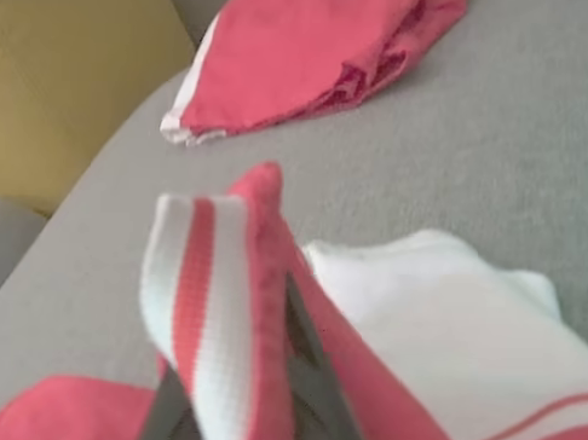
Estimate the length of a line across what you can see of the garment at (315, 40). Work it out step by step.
Actual size ~ 17.7 cm
Endpoints: (189, 70), (464, 5)
Apparent size = sqrt((464 - 189)**2 + (70 - 5)**2) = 283 px
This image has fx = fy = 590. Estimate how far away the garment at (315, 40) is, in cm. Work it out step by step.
Depth = focal length * actual size / apparent size = 590 * 17.7 / 283 = 36.9 cm
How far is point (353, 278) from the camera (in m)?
0.20
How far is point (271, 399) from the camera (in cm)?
7.0
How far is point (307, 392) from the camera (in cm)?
7.4
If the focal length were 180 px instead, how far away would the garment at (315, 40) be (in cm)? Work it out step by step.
Depth = focal length * actual size / apparent size = 180 * 17.7 / 283 = 11.3 cm
